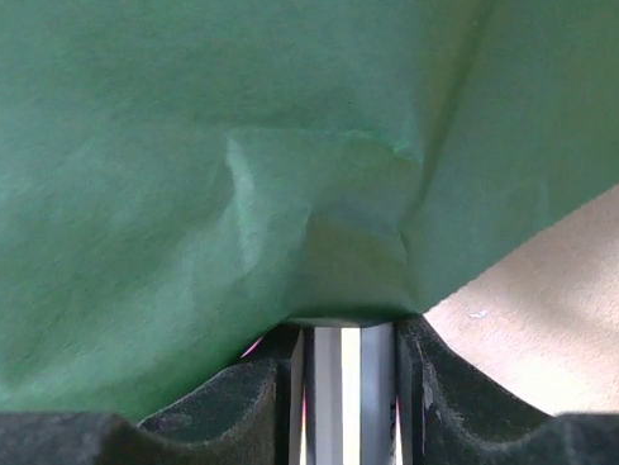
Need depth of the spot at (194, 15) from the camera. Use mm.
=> Seen from the camera, the spot at (194, 15) lies at a depth of 106 mm.
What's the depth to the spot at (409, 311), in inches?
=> The spot at (409, 311) appears at a camera distance of 5.0 in.
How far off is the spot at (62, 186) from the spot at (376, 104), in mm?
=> distance from the spot at (376, 104) to the spot at (62, 186) is roughly 64 mm
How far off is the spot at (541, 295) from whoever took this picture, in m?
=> The range from the camera to the spot at (541, 295) is 0.197 m.
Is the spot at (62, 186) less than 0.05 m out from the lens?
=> No.
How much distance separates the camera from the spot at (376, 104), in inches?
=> The camera sees the spot at (376, 104) at a depth of 4.3 in.
